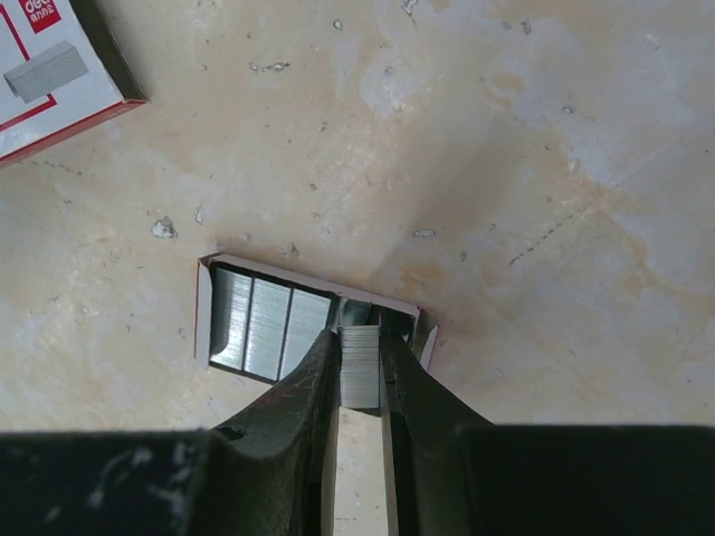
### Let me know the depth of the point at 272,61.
Roughly 13.1 centimeters.

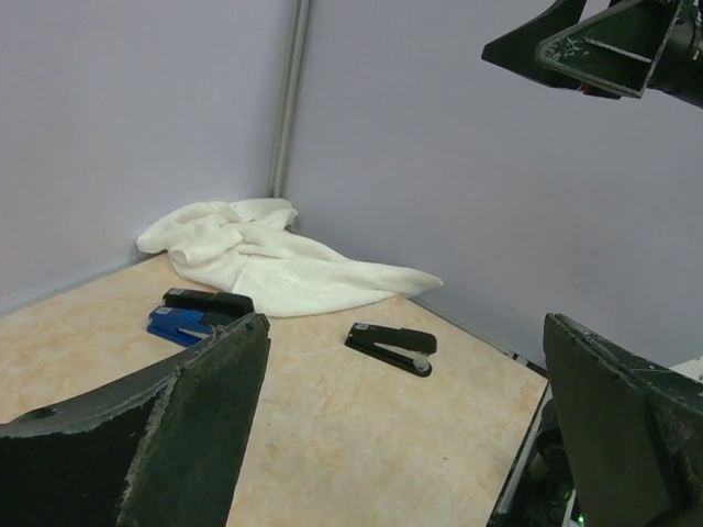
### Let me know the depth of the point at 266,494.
Roughly 57.4 centimeters.

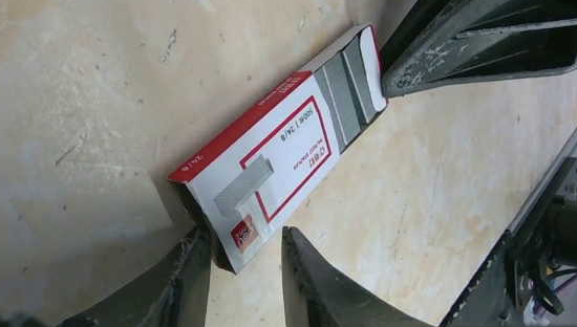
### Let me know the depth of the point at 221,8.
Roughly 14.8 centimeters.

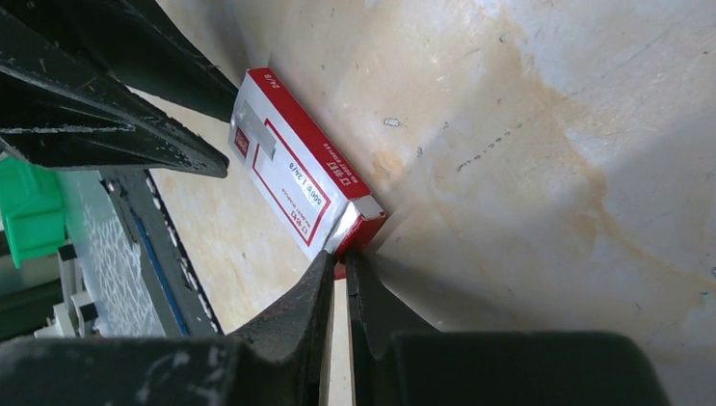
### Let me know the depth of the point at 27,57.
Roughly 12.4 centimeters.

